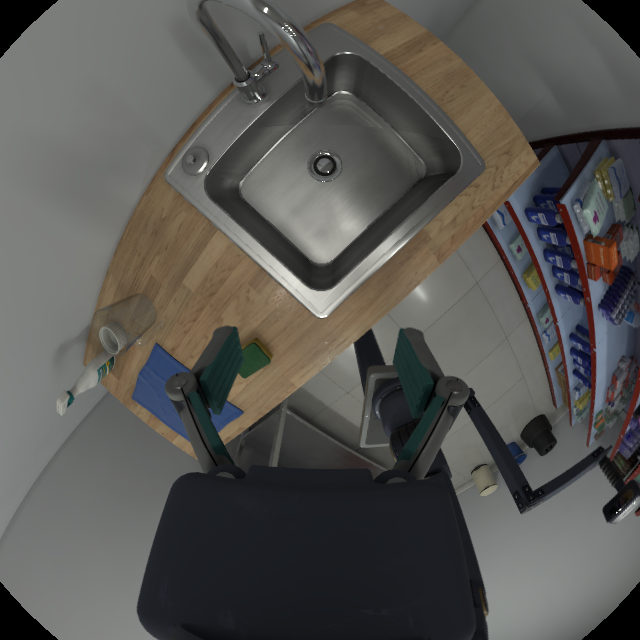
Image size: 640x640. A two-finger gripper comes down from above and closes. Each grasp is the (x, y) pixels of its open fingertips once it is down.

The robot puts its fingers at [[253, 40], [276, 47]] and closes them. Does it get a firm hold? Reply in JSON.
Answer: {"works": false, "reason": "off_balance"}

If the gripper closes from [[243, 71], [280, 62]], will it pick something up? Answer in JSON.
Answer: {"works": true}

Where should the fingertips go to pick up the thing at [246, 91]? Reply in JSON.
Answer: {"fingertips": [[244, 75], [268, 87]]}

